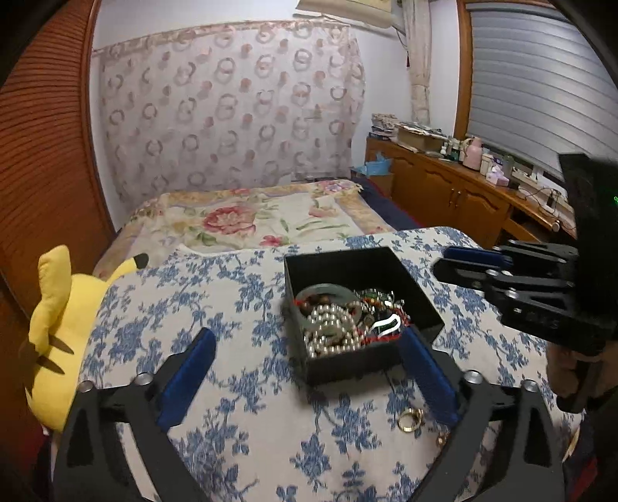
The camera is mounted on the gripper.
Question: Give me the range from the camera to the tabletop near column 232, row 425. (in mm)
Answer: Roughly 160 millimeters from the viewpoint.

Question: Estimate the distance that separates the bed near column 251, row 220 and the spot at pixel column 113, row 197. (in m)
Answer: Approximately 1.614 meters.

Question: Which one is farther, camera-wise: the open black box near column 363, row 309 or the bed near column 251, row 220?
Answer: That's the bed.

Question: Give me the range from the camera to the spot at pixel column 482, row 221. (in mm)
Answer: About 1123 millimeters from the camera.

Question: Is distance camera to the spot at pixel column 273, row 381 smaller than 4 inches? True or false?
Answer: False

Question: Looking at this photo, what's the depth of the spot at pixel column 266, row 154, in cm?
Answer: About 187.7 centimeters from the camera.

